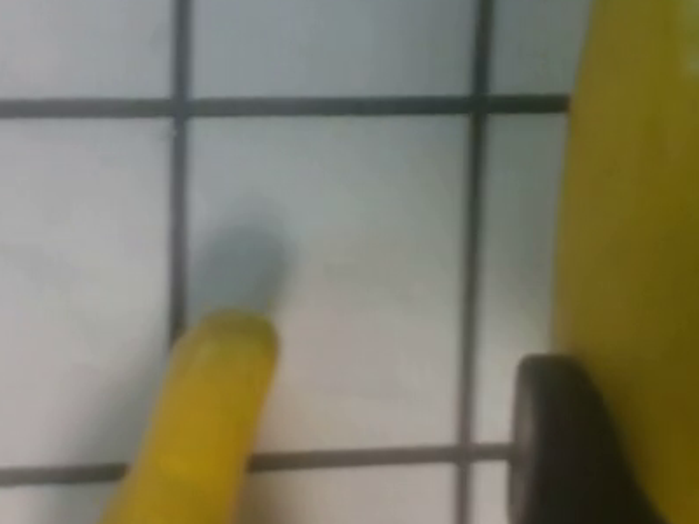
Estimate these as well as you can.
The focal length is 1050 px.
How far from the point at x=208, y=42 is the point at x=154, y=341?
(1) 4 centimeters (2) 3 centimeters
(1)
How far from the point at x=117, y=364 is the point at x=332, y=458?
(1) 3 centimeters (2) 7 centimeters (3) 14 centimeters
(1)
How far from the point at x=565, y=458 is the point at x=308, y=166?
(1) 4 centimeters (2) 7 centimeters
(2)
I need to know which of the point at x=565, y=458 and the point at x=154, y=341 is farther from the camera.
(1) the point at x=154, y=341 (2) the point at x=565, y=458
(1)
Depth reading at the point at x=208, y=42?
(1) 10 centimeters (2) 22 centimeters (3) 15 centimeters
(3)
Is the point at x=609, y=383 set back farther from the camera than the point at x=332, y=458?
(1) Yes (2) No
(2)
